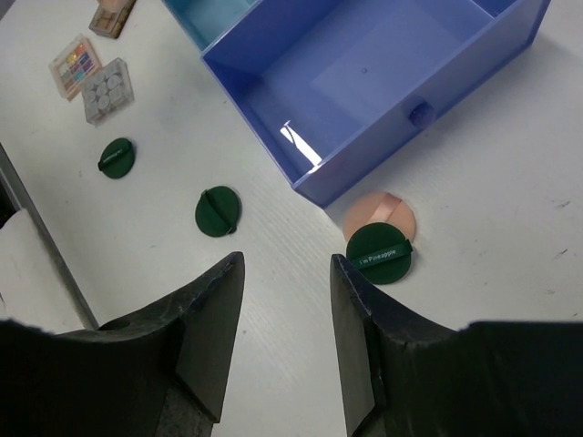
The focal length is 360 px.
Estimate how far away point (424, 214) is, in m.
0.298
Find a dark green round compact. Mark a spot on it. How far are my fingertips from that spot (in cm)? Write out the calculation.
Where the fingertips would meet: at (285, 261), depth ~ 14.9 cm
Dark green round compact: at (379, 250), depth ~ 28.3 cm
Ahead = object depth - fingertip depth = 28.3 - 14.9 = 13.4 cm
Right of the fingertips ~ 6.9 cm
Down from the fingertips ~ 0.9 cm
Straight-line distance = sqrt(ahead**2 + right**2 + down**2) = sqrt(13.4**2 + 6.9**2 + 0.9**2) = 15.1 cm
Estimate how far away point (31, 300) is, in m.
0.438
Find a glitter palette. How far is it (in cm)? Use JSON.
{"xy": [77, 63], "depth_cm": 50.2}
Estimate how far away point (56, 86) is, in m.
0.515
